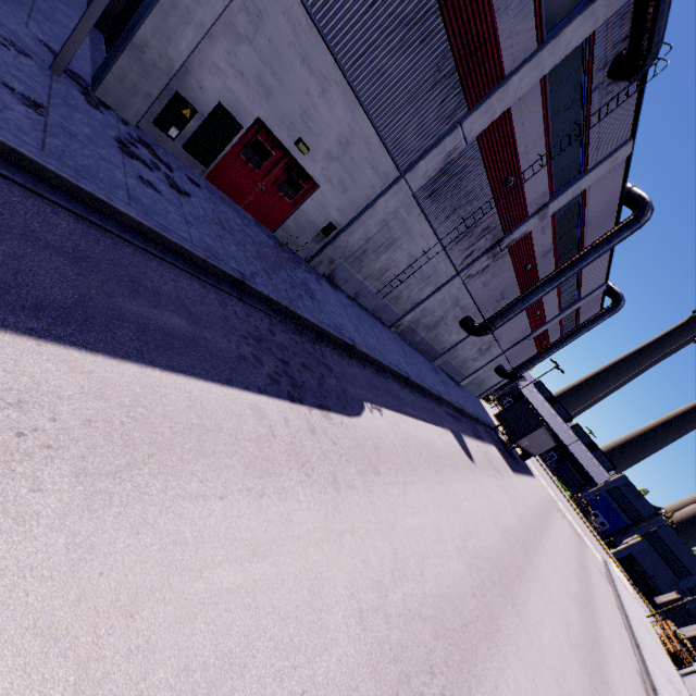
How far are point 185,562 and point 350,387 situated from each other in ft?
22.4

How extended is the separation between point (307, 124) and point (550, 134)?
1088 centimetres

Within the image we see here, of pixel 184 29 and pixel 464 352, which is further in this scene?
pixel 464 352

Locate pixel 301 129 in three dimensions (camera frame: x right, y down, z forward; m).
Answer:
(-1.39, -6.56, 10.47)

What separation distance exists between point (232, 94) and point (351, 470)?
983cm

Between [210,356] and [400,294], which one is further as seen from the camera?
[400,294]

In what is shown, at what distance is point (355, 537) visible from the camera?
5.66 m

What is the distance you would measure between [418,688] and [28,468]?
5368 mm

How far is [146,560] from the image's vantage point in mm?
3066

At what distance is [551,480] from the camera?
57469 mm

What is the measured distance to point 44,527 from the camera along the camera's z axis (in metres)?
2.66

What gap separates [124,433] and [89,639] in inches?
68.7

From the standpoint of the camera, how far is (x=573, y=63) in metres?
12.7

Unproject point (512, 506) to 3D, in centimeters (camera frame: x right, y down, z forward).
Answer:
(838, 805, 1770)

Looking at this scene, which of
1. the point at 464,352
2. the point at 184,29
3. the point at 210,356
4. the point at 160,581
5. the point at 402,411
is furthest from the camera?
the point at 464,352

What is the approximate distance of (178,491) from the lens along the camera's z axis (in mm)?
3729

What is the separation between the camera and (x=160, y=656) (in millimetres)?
2727

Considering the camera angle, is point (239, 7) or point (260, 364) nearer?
point (260, 364)

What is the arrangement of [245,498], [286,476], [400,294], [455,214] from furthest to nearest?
[400,294] → [455,214] → [286,476] → [245,498]

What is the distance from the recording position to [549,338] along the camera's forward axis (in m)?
35.2

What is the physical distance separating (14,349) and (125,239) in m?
3.11

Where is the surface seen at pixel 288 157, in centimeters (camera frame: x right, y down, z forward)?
(-188, -605, 1103)

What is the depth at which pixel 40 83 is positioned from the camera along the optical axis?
6.30m
